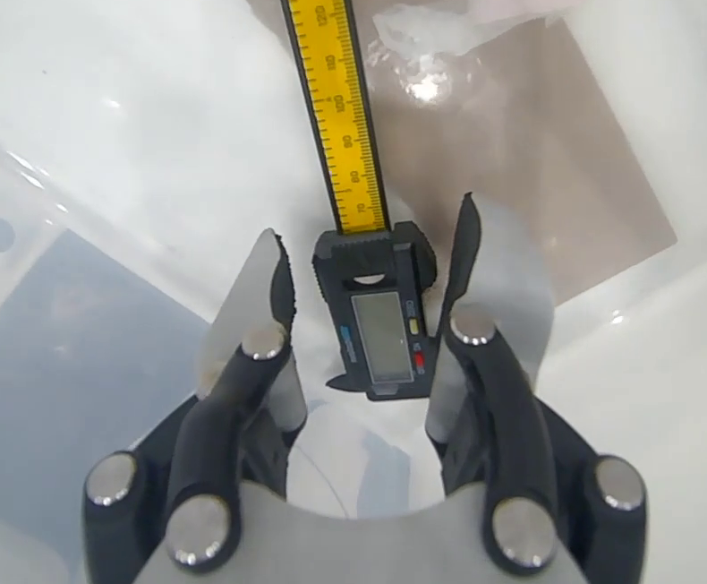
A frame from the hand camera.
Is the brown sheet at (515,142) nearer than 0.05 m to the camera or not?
no
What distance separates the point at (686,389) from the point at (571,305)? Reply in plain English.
The segment joining the point at (686,389) and the point at (571,305) has a length of 0.075 m.
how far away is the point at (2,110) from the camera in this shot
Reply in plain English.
From where the picture was taken, the point at (2,110) is about 0.119 m away.
